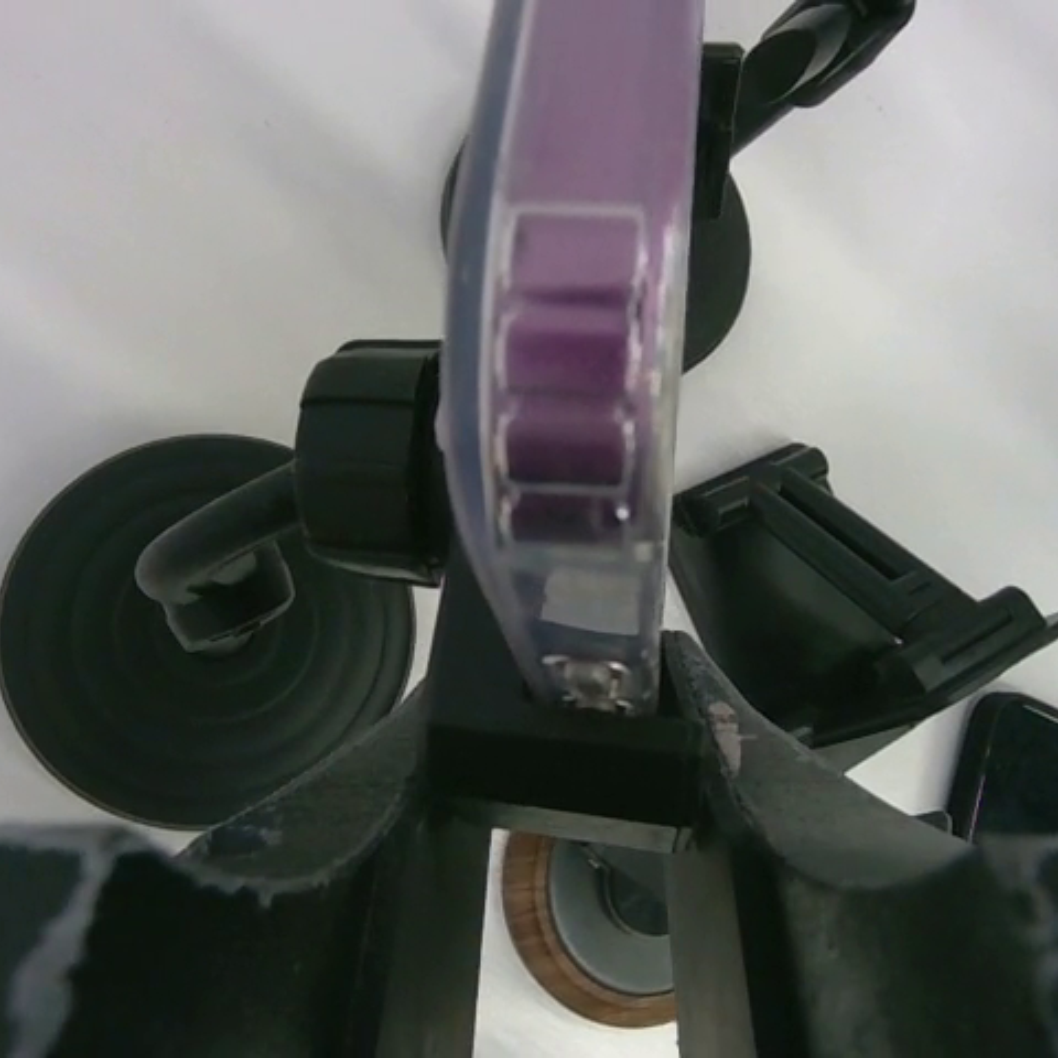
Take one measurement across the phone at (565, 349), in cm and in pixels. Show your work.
Actual size ≈ 1.8 cm
Edge pixels: (443, 342), (681, 357)
Apparent size = sqrt((681 - 443)^2 + (357 - 342)^2) = 238 px
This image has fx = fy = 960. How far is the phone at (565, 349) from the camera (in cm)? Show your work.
Depth = focal length * actual size / apparent size = 960 * 1.8 / 238 = 7.3 cm
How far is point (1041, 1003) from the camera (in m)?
0.031
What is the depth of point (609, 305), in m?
0.067
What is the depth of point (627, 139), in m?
0.068
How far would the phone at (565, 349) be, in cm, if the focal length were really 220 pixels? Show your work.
Depth = focal length * actual size / apparent size = 220 * 1.8 / 238 = 1.7 cm
